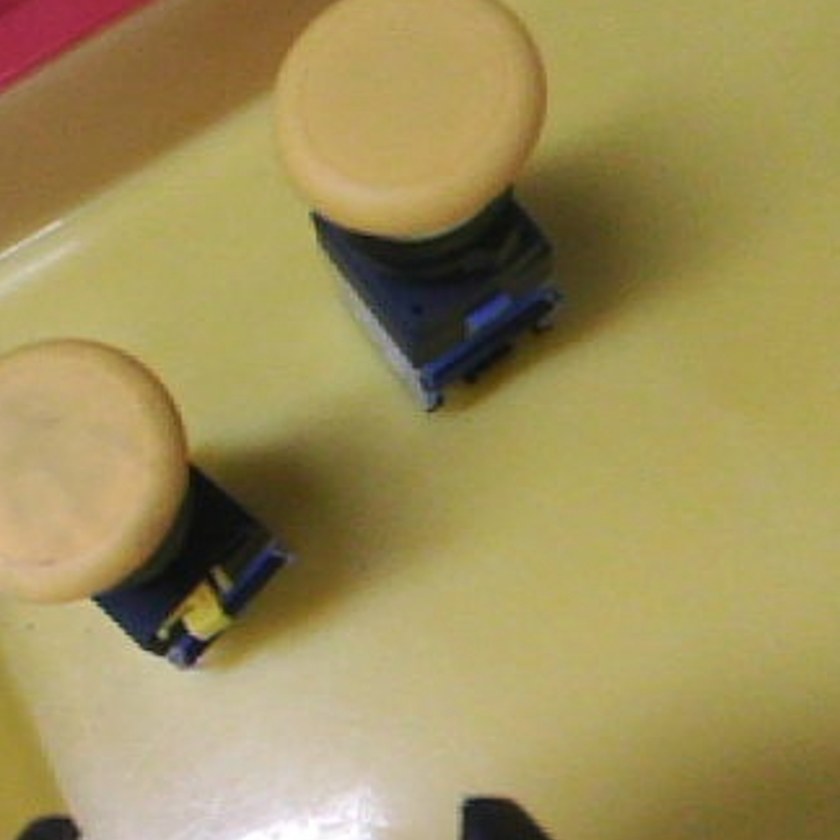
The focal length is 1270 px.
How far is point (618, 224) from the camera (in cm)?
24.9
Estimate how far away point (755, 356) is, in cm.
23.7
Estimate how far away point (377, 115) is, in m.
0.182
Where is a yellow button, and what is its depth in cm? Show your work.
Location: (408, 99)
Endpoints: (276, 107), (543, 107)
Size in the image = 543 − 276 = 267 px
Physical size ≈ 3.8 cm
Distance = focal length × physical size / size in the image = 1270 × 3.8 / 267 = 18.1 cm
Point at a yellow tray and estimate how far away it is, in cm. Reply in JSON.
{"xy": [724, 584], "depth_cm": 23.0}
